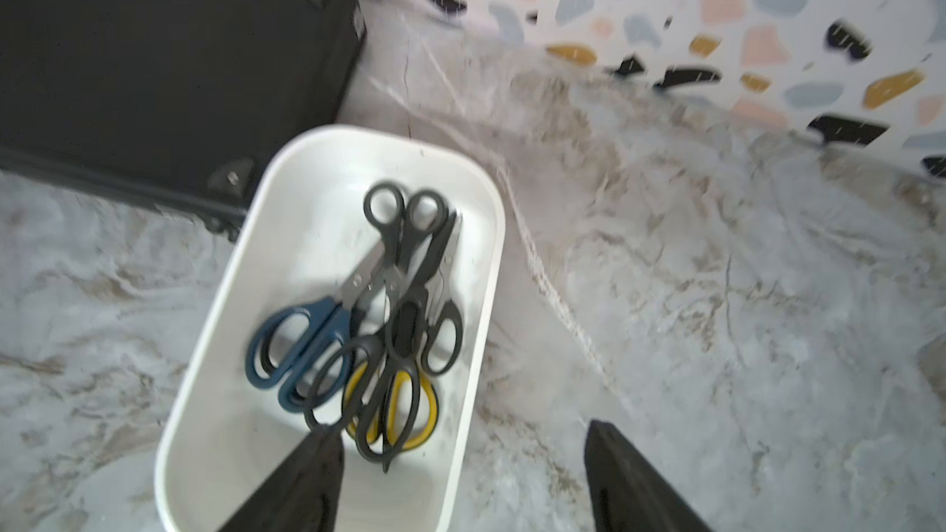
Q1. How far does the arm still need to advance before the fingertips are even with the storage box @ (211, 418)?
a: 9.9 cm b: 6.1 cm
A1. a

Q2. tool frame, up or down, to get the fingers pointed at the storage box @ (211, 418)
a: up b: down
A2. b

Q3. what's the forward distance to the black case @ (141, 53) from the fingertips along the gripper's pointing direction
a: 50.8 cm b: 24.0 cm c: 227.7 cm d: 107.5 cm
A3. b

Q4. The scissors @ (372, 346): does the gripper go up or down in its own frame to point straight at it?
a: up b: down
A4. b

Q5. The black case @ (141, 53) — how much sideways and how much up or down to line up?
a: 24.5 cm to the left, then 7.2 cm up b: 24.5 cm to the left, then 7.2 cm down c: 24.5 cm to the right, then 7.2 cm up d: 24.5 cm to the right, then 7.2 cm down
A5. a

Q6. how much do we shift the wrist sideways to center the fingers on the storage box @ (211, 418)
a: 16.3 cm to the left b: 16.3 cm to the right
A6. a

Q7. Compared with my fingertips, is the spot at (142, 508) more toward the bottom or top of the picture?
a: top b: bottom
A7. b

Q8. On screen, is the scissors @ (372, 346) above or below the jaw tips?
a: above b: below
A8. a

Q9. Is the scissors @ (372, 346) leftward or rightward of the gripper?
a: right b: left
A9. b

